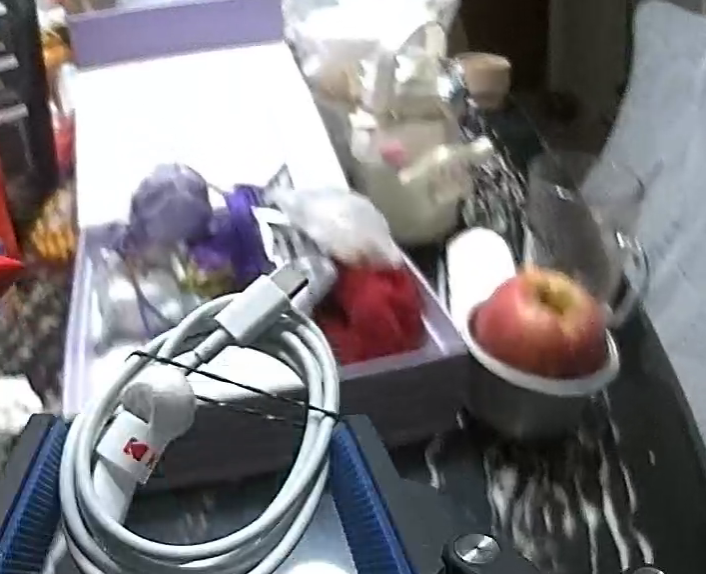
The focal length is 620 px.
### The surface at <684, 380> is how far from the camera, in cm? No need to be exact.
50 cm

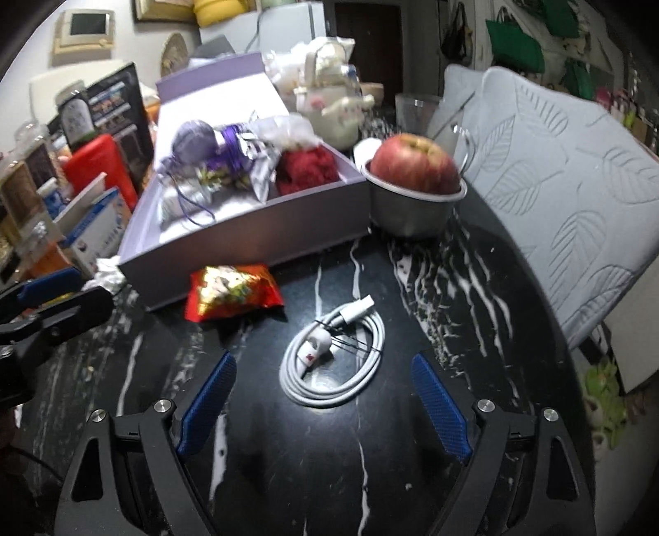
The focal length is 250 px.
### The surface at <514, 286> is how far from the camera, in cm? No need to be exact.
18 cm

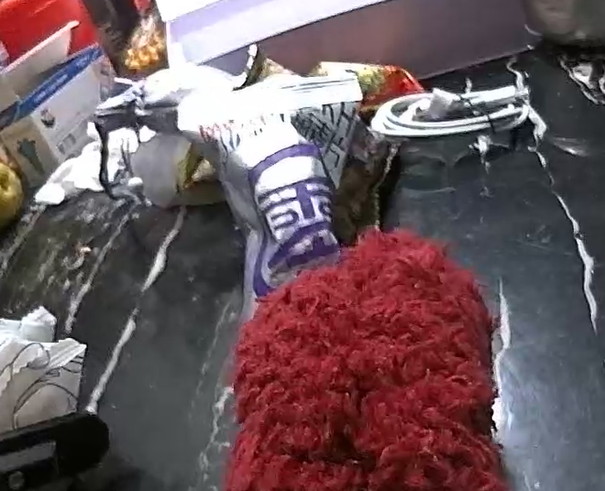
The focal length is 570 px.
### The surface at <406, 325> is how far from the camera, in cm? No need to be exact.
9 cm

